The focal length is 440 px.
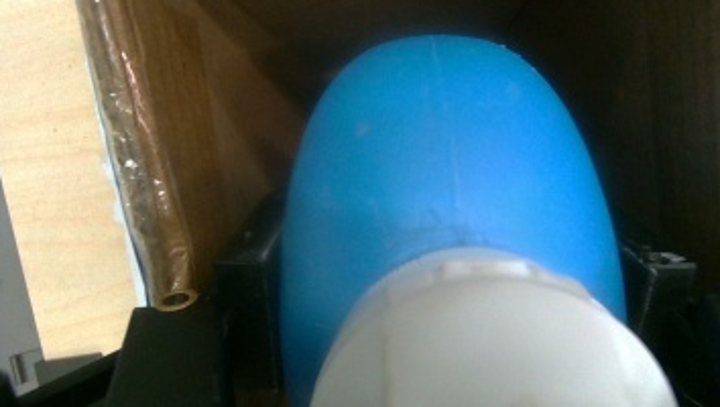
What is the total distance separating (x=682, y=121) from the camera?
0.261 ft

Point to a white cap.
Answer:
(456, 253)

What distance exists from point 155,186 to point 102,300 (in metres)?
0.25

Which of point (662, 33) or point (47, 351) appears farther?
point (47, 351)

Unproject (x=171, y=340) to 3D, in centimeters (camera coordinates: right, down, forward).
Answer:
(-2.8, 2.1, 6.9)

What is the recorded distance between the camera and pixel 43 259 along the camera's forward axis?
0.931 feet

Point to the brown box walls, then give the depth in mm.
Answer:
(161, 141), 69 mm

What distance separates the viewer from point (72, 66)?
26.6 centimetres

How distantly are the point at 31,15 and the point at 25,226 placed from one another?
0.412 feet

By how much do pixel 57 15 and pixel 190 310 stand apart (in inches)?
10.69

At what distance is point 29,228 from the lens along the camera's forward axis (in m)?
0.28

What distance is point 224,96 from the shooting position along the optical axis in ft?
0.30

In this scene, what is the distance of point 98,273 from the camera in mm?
279

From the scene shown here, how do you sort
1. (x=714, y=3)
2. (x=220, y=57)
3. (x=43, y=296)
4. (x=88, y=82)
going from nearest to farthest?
(x=714, y=3), (x=220, y=57), (x=88, y=82), (x=43, y=296)

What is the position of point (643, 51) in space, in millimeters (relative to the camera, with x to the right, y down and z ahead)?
(51, -27, 75)

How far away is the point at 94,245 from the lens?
277 millimetres

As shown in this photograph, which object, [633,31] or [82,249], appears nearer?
[633,31]

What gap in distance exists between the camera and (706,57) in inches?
2.38

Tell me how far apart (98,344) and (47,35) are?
0.615ft
